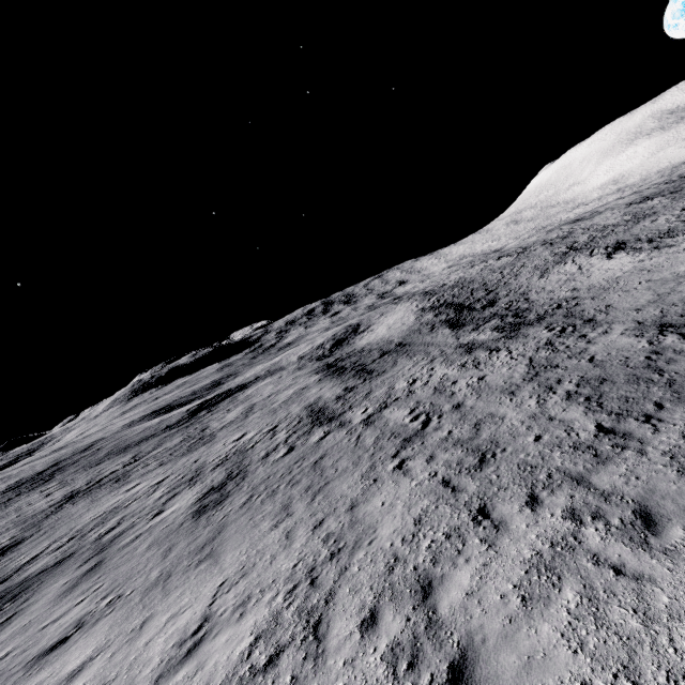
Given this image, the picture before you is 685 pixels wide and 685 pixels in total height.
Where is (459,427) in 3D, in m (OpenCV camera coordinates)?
(4.37, 3.18, 12.78)

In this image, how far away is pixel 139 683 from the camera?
696 cm

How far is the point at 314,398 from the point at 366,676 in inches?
887

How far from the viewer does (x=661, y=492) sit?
618cm

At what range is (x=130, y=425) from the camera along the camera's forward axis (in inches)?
2603

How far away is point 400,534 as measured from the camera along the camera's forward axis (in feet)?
26.6

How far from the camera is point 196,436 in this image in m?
31.6

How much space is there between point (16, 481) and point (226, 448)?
39.5 metres

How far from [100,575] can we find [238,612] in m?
9.22

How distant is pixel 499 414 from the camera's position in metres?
12.5

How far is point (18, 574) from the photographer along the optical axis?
55.5 ft

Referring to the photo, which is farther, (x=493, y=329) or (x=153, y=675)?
(x=493, y=329)

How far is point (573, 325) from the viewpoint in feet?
64.8

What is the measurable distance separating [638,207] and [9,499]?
92.0 meters

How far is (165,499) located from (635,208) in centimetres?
7364

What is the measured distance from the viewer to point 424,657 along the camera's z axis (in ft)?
16.5

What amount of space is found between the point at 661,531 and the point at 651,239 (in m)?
43.3

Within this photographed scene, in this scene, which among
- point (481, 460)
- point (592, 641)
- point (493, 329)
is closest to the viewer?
point (592, 641)

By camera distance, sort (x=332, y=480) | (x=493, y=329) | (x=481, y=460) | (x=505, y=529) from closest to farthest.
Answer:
(x=505, y=529), (x=481, y=460), (x=332, y=480), (x=493, y=329)

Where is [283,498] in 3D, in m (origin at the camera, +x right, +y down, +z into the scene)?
(-2.26, 5.93, 13.05)

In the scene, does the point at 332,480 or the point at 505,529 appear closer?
the point at 505,529

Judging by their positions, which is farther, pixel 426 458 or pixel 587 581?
pixel 426 458

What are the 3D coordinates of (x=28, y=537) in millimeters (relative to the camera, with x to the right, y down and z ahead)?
(-20321, 12636, 22156)
